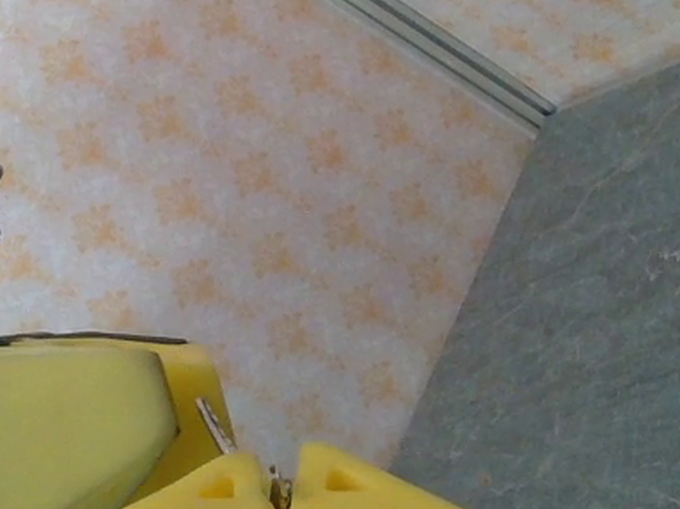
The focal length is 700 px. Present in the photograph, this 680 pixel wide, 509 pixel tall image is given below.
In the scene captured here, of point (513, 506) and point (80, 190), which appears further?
point (80, 190)

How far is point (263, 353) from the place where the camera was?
78.8cm

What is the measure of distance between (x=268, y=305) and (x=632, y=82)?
0.457 m

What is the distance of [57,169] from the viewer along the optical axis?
0.726 m

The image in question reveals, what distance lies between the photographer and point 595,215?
2.203 ft

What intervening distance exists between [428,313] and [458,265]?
2.87 inches

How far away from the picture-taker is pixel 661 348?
516 mm

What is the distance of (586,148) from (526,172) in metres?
0.102

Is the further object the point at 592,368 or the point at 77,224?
the point at 77,224

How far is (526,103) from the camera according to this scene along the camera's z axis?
899 mm

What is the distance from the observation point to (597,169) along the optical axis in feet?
2.333

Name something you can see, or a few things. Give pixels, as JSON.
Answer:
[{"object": "key", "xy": [279, 477]}]

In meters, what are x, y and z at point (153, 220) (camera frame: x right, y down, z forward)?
(-0.208, -0.038, 0.757)

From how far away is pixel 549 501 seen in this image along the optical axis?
53.6 cm

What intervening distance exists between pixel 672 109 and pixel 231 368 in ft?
1.684

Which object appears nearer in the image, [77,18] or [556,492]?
[556,492]

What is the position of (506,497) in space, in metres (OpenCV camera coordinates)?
(0.134, 0.197, 0.581)

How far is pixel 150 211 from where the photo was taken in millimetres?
756
